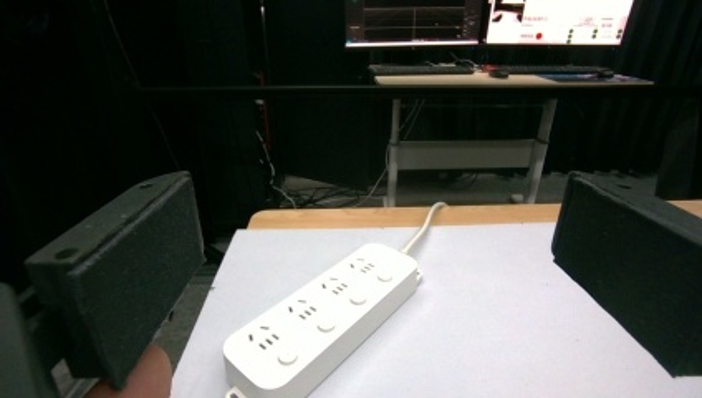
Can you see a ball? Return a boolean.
false
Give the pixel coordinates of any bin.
not visible
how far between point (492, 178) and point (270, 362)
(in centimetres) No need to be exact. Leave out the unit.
245
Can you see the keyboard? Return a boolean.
true
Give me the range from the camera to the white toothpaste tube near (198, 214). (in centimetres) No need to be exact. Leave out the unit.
no white toothpaste tube in this image
